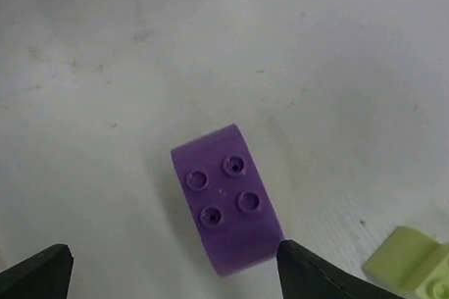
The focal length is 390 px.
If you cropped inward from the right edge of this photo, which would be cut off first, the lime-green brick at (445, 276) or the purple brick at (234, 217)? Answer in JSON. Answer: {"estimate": "the lime-green brick"}
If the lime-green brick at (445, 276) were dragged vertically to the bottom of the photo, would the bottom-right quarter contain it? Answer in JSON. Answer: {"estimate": "yes"}
